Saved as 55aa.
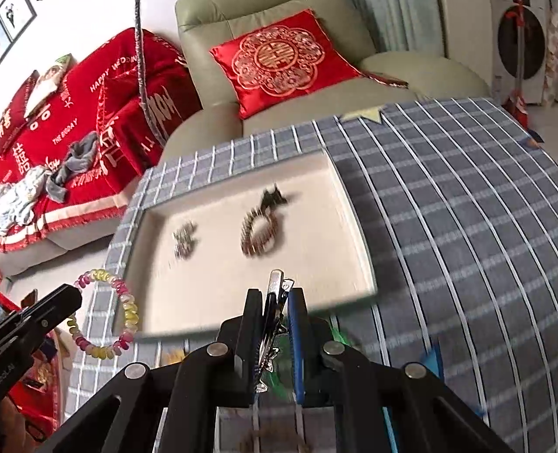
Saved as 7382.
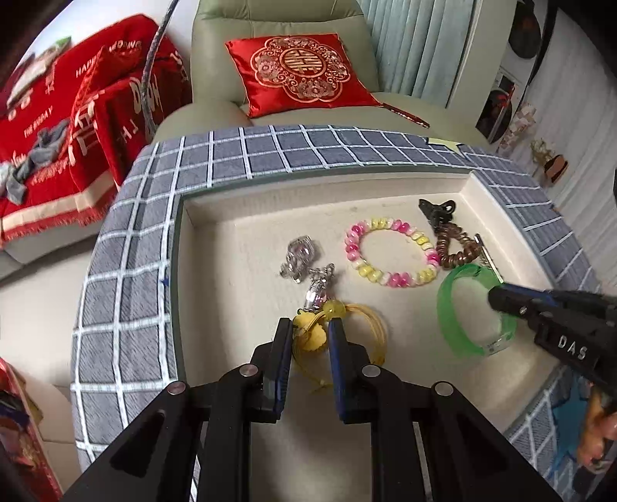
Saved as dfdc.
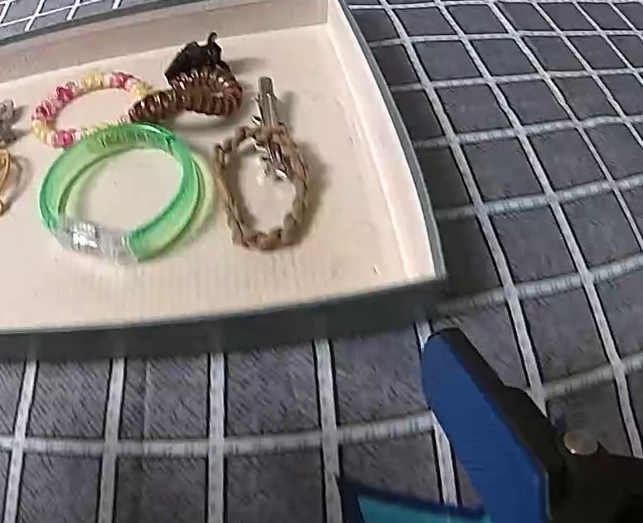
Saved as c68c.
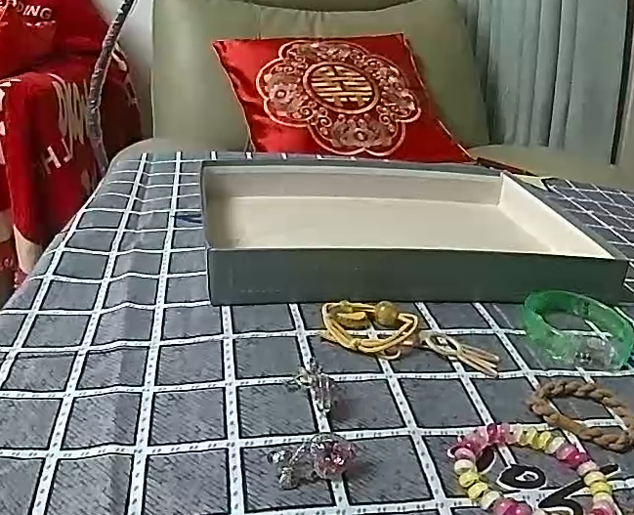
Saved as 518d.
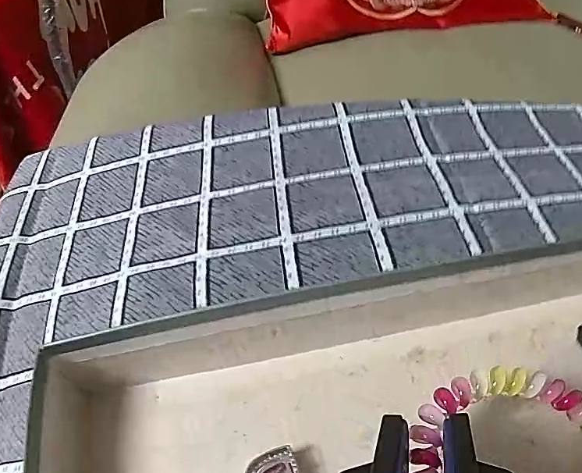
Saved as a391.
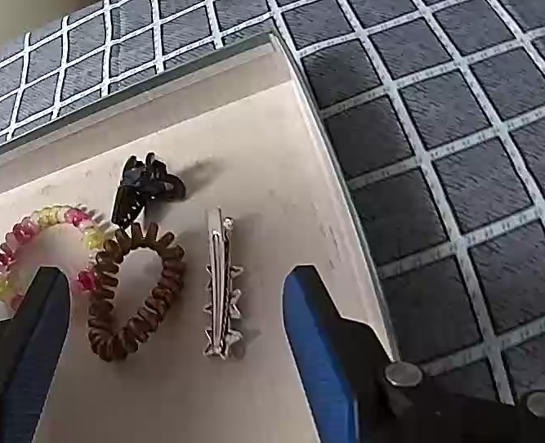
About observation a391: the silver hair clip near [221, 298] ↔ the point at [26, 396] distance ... 12.3 centimetres
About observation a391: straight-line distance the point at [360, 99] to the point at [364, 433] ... 18.8 centimetres
